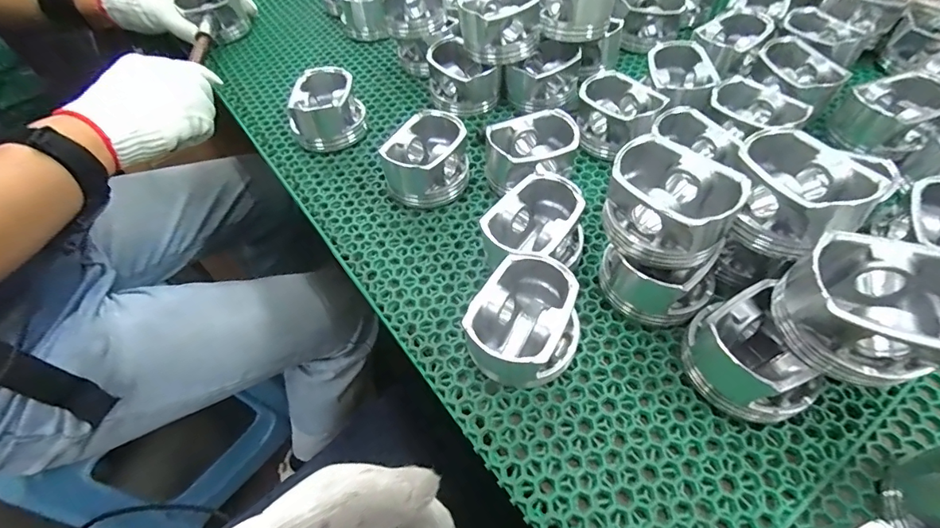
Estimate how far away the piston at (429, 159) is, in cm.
39.9
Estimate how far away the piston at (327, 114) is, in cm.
45.0
